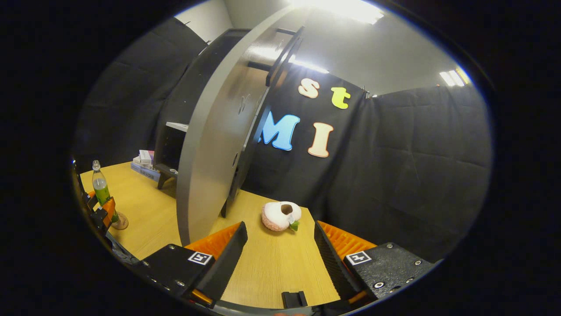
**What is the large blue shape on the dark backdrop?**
It is a letter M.

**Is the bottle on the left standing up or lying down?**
Standing upright.

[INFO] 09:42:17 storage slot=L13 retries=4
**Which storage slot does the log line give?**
L13

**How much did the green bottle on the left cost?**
Can't tell from the photo.

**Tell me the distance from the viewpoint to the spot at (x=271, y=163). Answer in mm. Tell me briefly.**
The distance from the camera to the spot at (x=271, y=163) is 933mm.

